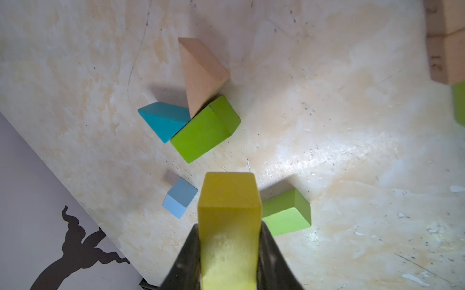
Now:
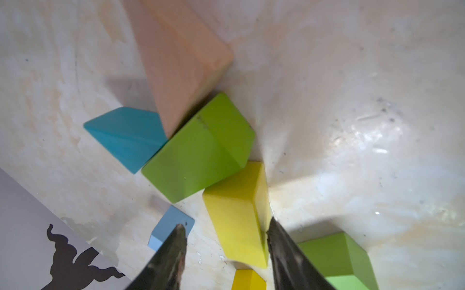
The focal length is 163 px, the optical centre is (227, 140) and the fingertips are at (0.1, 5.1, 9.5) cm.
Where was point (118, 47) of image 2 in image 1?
[162, 65]
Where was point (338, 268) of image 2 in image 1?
[287, 205]
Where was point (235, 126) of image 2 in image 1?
[229, 114]
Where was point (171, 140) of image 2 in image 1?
[193, 118]
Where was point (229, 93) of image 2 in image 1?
[226, 96]
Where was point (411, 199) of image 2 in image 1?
[328, 162]
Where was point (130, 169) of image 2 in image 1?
[163, 139]
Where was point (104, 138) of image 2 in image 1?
[150, 118]
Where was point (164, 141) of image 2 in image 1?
[188, 120]
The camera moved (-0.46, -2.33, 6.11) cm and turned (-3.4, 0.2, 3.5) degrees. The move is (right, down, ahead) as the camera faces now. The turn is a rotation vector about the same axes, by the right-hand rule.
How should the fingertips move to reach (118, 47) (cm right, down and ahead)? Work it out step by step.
Same point in image 1: (162, 65)
Lens distortion: small
Without the rotation = (162, 65) rotated by (3.4, -0.2, -3.5) degrees = (155, 57)
Shift in x = 155 − 118 = 37 px
Pixels from centre = 155 − 227 = -72 px
Depth = (focal length × move right − pixels from centre × move ahead) ÷ shift = (163 × (-0.46) − (-72) × 6.11) ÷ 37 = (-74.98 − (-439.92)) ÷ 37 = 364.94 ÷ 37 = 9.9 cm
Right of the camera ≈ -6.6 cm
Down from the camera ≈ -5.3 cm
Offset = (right, down, depth) − fingertips = (-6.6, -5.3, 9.9) − (0.1, 5.1, 9.5) = (-6.7, -10.4, 0.4) cm
Would closing now pinch that exact spot? no
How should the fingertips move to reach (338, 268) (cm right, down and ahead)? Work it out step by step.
Same point in image 1: (287, 205)
Lens distortion: small
Without the rotation = (287, 205) rotated by (3.4, -0.2, -3.5) degrees = (289, 190)
Shift in y = 190 − 268 = -78 px
Pixels from centre = 190 − 140 = 50 px
Depth = (focal length × move down − pixels from centre × move ahead) ÷ shift = (163 × (-2.33) − 50 × 6.11) ÷ (-78) = (-379.79 − 305.5) ÷ (-78) = -685.29 ÷ (-78) = 8.8 cm
Right of the camera ≈ 6.0 cm
Down from the camera ≈ 6.5 cm
Offset = (right, down, depth) − fingertips = (6.0, 6.5, 8.8) − (0.1, 5.1, 9.5) = (5.9, 1.4, -0.7) cm
Would closing now pinch that exact spot? no
